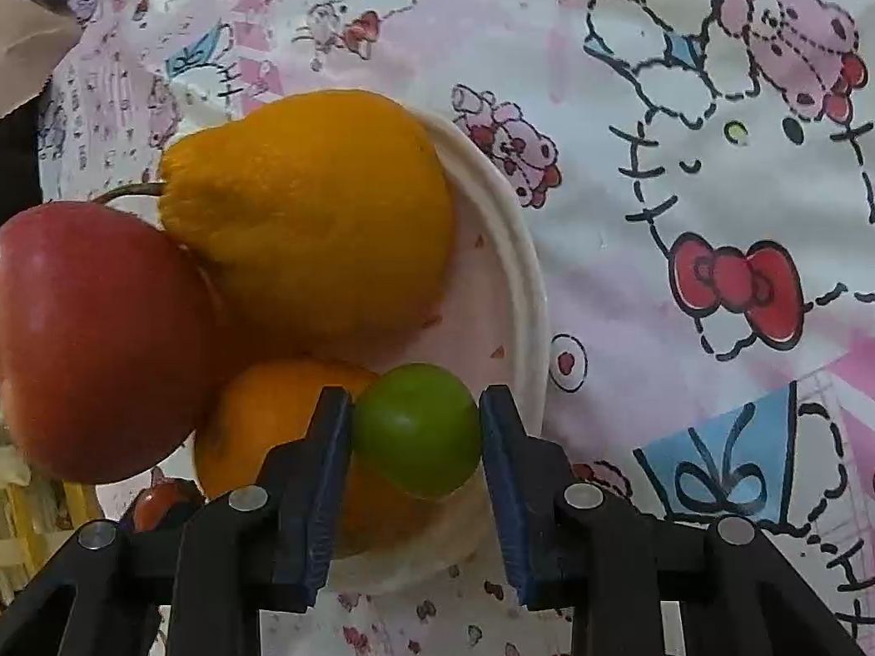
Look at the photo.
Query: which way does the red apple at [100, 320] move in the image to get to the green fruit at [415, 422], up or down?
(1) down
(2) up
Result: 1
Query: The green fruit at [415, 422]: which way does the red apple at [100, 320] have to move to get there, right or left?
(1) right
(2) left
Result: 1
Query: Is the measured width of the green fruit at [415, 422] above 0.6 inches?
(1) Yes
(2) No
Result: 1
